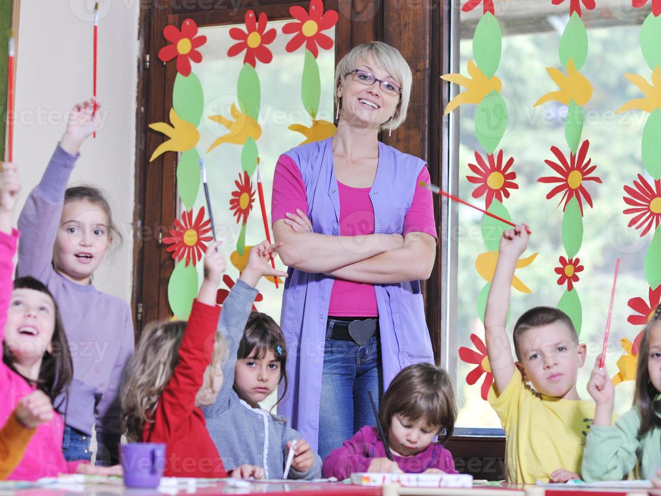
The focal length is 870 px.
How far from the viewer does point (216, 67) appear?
3.42m

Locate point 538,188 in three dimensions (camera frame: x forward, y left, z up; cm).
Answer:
(308, -73, 21)

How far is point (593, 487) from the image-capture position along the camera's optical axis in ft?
5.52

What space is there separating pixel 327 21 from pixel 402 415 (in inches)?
65.2

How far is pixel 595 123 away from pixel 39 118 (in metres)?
1.91

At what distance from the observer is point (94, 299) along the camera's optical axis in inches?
88.9

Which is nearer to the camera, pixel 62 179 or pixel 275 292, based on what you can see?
pixel 62 179

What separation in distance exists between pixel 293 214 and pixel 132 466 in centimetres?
126

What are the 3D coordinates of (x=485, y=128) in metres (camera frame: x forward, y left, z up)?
(3.14, -0.56, 0.43)

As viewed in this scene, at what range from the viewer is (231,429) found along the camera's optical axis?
2263 mm

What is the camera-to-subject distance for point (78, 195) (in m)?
2.29

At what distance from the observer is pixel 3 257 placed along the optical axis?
1814 mm

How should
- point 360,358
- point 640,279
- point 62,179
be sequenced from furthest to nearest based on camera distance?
1. point 640,279
2. point 360,358
3. point 62,179

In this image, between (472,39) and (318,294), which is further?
(472,39)

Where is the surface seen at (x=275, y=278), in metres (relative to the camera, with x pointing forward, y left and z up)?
(3.22, 0.20, -0.11)

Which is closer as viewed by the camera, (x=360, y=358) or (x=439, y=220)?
(x=360, y=358)

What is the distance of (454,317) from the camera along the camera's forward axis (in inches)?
123

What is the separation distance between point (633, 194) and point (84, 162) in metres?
1.94

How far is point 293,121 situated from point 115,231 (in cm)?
109

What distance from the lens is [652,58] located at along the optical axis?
3.03m

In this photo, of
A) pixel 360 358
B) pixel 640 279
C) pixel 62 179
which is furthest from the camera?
pixel 640 279

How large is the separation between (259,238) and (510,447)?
1.40 metres

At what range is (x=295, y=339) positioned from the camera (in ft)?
8.36
